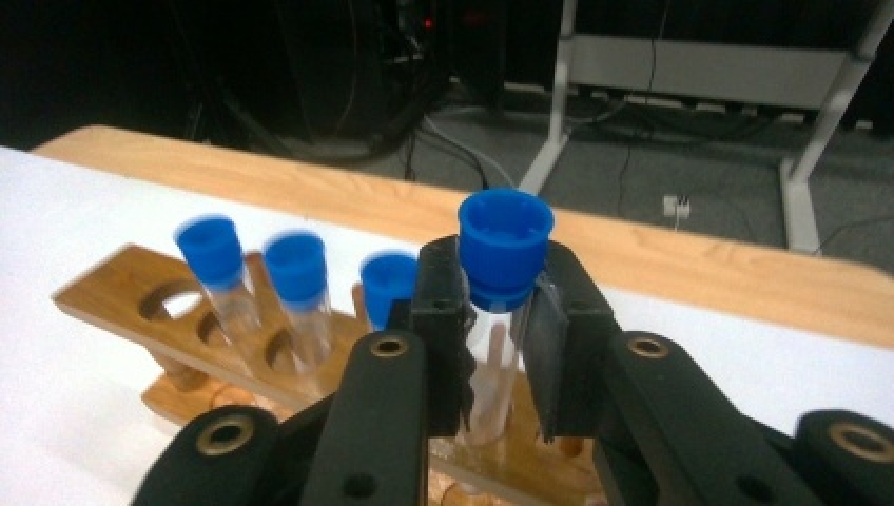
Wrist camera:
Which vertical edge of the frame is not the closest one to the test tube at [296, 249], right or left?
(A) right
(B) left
A

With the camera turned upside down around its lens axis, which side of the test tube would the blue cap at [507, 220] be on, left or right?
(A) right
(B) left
B

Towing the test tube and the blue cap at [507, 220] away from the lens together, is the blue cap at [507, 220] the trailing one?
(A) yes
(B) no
A

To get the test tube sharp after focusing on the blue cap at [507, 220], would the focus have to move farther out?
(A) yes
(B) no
A

